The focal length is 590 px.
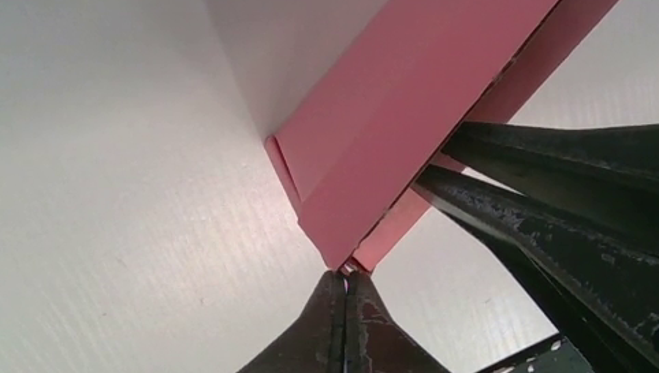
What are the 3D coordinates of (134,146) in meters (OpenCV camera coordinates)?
(-0.070, -0.014, 0.216)

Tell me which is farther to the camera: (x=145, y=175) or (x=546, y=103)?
(x=546, y=103)

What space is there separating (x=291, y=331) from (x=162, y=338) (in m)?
0.164

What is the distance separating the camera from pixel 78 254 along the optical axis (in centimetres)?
22.6

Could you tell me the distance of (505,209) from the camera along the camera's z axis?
0.120 m

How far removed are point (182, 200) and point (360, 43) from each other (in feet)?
0.293

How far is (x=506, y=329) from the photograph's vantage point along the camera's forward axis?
0.943ft

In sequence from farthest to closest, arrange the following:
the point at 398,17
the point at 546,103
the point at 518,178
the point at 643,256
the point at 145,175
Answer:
the point at 546,103 > the point at 145,175 > the point at 398,17 > the point at 518,178 > the point at 643,256

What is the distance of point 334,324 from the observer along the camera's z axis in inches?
4.06

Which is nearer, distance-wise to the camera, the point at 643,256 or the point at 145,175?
the point at 643,256

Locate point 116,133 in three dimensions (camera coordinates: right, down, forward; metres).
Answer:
(-0.076, -0.019, 0.214)

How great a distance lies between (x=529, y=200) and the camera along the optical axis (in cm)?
11.8

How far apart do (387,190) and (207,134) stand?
0.110 m

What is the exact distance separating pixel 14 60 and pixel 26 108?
0.053 ft

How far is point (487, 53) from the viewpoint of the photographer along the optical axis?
4.88 inches

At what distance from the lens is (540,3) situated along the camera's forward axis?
12.0 centimetres

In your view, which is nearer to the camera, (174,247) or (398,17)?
(398,17)

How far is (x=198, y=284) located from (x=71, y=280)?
4.8 cm

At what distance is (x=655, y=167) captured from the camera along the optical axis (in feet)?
0.329

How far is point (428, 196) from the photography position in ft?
0.454

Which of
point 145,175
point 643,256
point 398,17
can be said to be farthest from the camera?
point 145,175

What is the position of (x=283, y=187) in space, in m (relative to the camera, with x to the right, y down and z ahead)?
(-0.016, 0.001, 0.215)

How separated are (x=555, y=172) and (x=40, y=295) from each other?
197 mm
